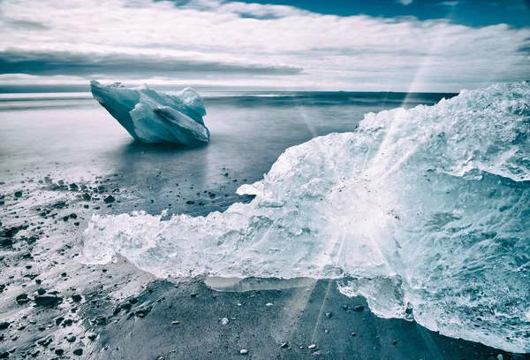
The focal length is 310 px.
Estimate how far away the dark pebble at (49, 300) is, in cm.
379.9
